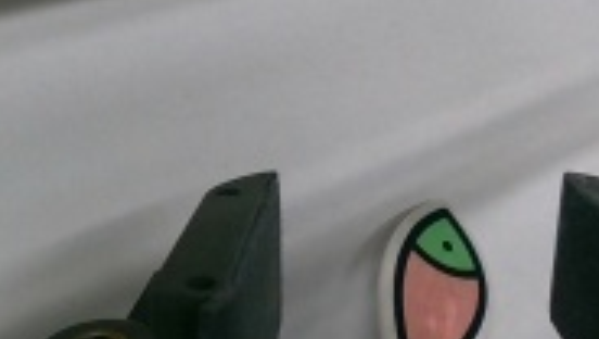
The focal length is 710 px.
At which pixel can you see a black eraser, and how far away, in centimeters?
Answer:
I'd need a view that shows the black eraser, and this one doesn't.
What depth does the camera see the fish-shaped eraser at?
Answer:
12.4 cm
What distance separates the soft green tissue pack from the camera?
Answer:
This photo doesn't show any soft green tissue pack.
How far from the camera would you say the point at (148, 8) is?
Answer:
14.3 cm
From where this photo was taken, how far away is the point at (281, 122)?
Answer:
14.1 cm
